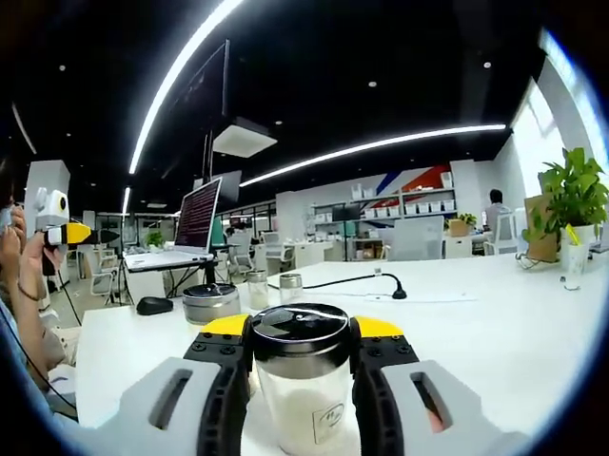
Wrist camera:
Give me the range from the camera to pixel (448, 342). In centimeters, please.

19.1 cm

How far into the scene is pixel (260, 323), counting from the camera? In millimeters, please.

91 mm

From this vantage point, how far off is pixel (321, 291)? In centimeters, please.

57.5 cm

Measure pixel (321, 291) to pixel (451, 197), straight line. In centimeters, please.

482.5 cm

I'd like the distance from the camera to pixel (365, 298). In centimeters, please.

45.8 cm

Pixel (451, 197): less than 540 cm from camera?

Yep

